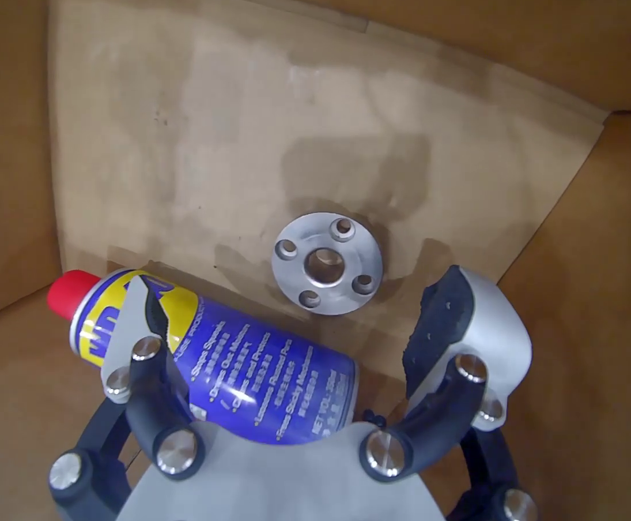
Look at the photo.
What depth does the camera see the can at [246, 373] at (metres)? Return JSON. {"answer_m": 0.134}
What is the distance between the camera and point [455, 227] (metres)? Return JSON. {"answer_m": 0.142}
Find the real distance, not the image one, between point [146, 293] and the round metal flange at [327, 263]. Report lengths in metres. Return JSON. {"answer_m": 0.084}
